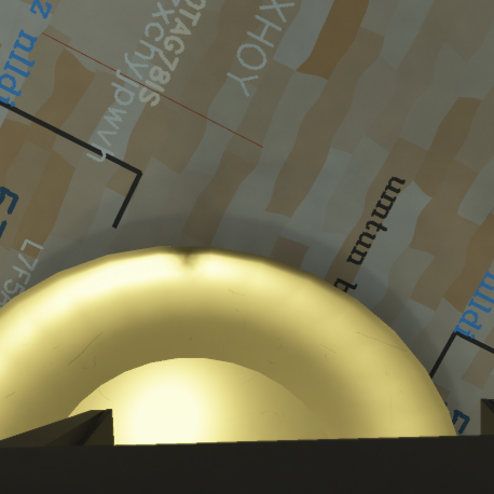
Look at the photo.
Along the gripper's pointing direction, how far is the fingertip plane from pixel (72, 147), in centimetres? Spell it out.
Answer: Seven centimetres
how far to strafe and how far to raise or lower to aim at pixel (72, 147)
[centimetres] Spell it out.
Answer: Left by eight centimetres; up by seven centimetres
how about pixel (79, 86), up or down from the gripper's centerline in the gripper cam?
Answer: Up
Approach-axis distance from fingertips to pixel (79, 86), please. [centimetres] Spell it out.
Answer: Seven centimetres
